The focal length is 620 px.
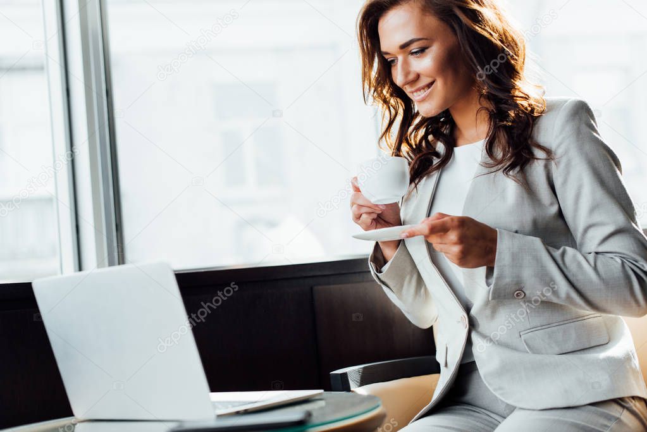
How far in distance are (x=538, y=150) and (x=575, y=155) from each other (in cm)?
9

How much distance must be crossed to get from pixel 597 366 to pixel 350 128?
1330 mm

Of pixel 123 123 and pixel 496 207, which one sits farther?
pixel 123 123

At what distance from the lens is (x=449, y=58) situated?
1.45m

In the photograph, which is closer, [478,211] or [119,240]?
[478,211]

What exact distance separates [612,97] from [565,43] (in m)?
0.28

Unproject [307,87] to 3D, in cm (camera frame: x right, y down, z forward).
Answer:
(-6, -47, 227)

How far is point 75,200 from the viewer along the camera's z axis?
2.04 meters

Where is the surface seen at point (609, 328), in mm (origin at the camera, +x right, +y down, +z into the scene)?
(611, 241, 1334)

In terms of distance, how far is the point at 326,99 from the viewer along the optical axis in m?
2.29

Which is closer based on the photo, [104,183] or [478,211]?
[478,211]

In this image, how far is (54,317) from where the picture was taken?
1.16 m

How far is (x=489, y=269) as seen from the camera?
1294 mm

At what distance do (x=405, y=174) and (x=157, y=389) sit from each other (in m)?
0.70

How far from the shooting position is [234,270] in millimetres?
1922

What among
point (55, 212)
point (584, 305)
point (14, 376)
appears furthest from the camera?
point (55, 212)

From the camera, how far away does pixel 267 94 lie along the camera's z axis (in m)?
2.23

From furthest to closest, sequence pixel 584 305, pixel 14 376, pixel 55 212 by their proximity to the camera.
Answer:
pixel 55 212, pixel 14 376, pixel 584 305

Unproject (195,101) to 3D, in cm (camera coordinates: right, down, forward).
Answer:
(-45, -40, 219)

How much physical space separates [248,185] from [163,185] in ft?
0.95

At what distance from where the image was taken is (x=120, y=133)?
2117 mm

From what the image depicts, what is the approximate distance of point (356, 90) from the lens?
92.3 inches

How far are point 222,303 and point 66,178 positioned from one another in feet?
2.15
